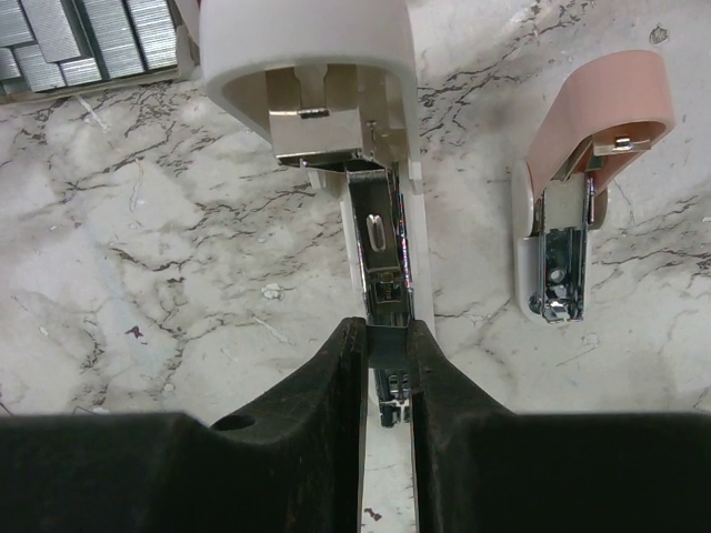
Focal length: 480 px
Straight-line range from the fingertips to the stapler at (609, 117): 9 cm.
